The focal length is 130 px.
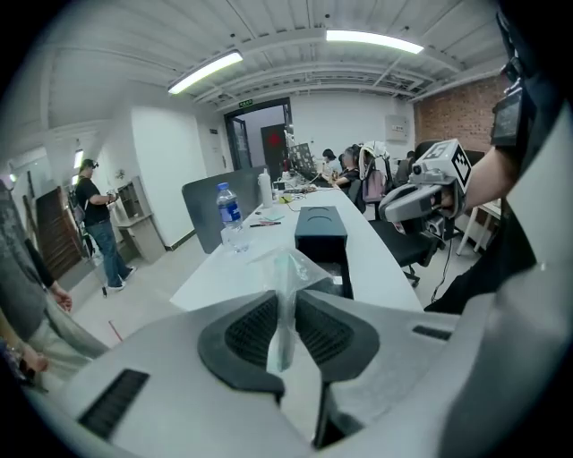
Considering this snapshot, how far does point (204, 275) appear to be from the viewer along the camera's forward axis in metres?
0.355

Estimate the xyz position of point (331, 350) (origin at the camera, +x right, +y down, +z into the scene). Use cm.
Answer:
(2.9, 7.8, 6.6)

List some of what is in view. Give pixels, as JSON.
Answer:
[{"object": "small clear plastic package", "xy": [284, 274]}]

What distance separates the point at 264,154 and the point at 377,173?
3.227 m

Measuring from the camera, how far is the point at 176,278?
1386mm

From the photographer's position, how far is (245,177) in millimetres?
657

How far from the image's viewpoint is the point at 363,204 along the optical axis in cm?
145.1

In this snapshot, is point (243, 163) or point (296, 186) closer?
point (296, 186)

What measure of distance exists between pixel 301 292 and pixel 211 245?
41.4 centimetres

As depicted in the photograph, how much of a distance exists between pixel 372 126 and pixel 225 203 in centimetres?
406.2

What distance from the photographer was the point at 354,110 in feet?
8.154

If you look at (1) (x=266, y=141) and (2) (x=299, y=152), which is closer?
(2) (x=299, y=152)

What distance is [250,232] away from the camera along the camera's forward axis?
0.571m

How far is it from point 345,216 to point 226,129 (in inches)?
169.59

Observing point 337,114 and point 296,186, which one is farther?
point 337,114

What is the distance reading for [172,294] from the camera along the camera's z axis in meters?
1.161

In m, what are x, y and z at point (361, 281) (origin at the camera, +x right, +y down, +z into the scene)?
(0.181, 0.130, 0.287)

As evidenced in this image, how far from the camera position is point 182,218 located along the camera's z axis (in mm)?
2160
